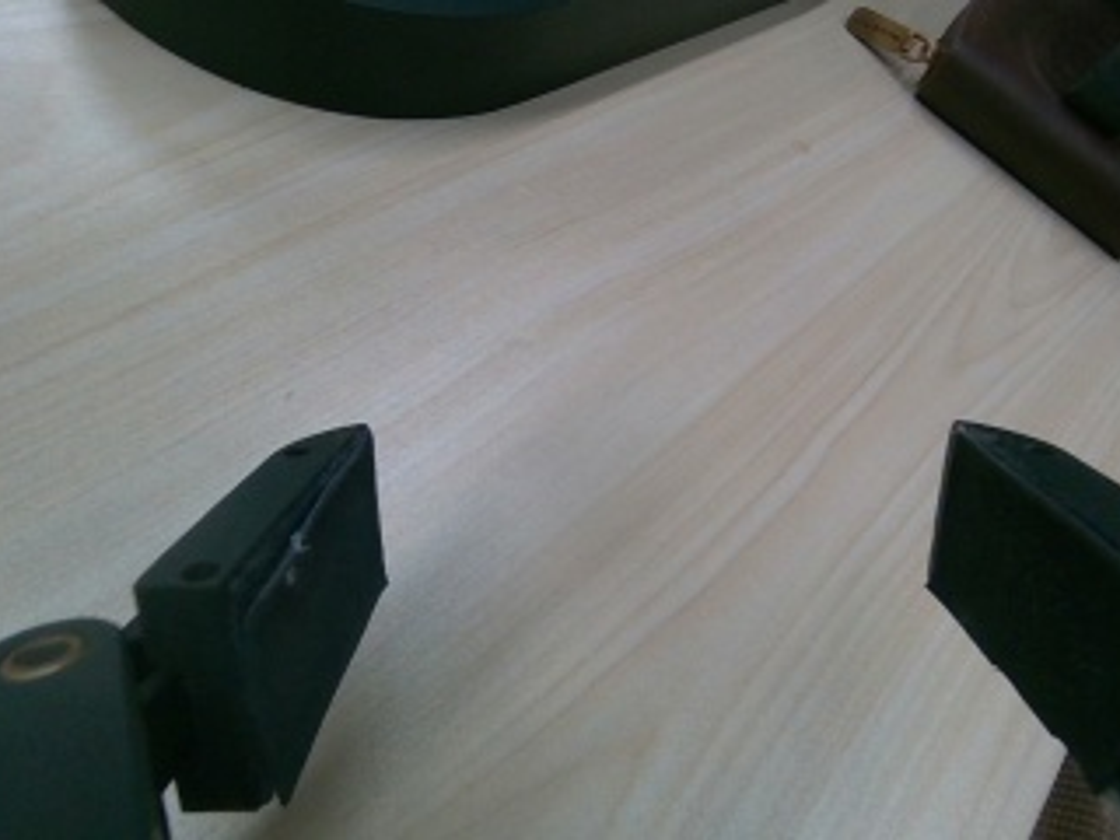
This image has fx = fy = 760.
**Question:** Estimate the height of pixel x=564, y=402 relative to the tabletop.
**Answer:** 0.0 inches

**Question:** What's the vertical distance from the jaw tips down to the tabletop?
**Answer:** 1.6 inches

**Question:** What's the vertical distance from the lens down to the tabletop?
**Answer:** 5.4 inches

